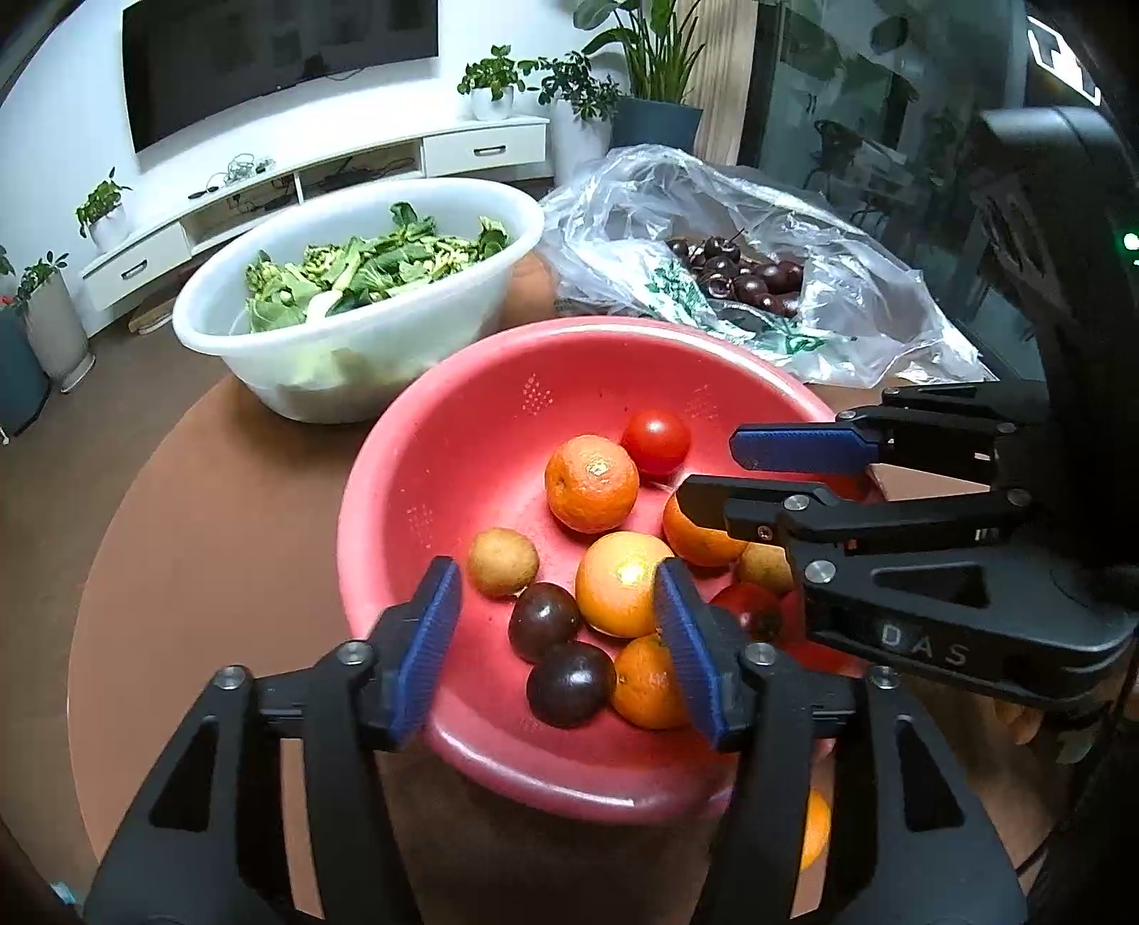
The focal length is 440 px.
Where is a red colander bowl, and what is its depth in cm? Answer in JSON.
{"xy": [455, 455], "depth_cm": 16.6}
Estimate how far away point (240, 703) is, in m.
0.054
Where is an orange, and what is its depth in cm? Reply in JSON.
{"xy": [620, 583], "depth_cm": 13.8}
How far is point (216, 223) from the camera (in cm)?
122.8
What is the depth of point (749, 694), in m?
0.066
